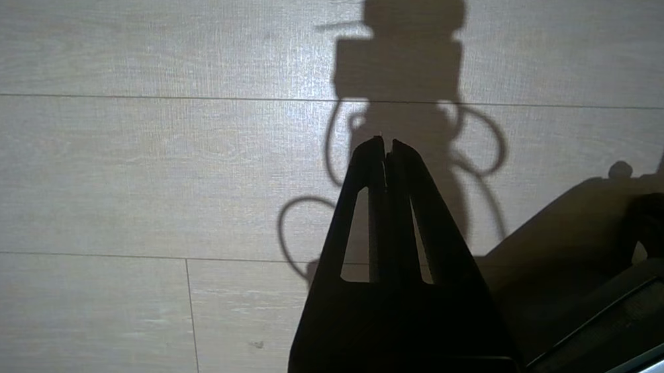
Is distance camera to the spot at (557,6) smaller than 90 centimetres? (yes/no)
yes
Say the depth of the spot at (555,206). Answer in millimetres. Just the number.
490
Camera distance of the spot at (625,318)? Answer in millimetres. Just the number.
299
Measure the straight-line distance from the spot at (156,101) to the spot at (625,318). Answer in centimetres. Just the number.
47.5
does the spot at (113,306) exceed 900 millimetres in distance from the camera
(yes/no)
no
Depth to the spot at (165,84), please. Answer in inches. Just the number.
18.5
